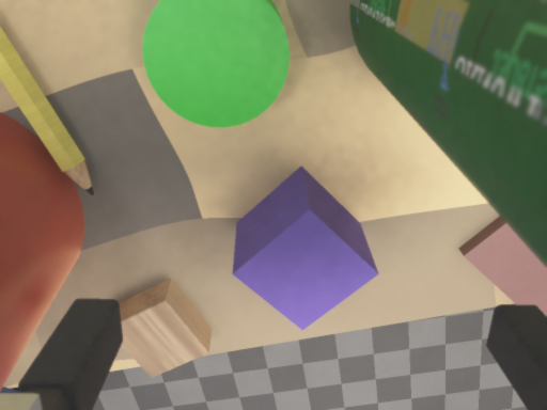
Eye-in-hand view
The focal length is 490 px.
Question: How far is the spot at pixel column 157, row 358 to the spot at pixel column 269, row 216? I need it in inches. Number only.
Answer: 2.9

Question: Range to the cube near column 301, row 250? I need it in inches. Number only.
Answer: 5.6

Question: How far is it from the spot at pixel column 171, row 237 over to the block near column 162, row 329? I need it in inches. Number only.
Answer: 1.3

Question: Would you say the spot at pixel column 157, row 358 lies more than 3 inches from where the camera is? Write 1 for yes and 0 for no.
Answer: 1

Question: Give me the range from the camera to the cylinder near column 216, row 59. I need it in inches. Number only.
Answer: 4.9

Question: I'd like to know the distance between the spot at pixel column 518, row 270 and the spot at pixel column 162, row 87. I need it in inches. Number only.
Answer: 5.5

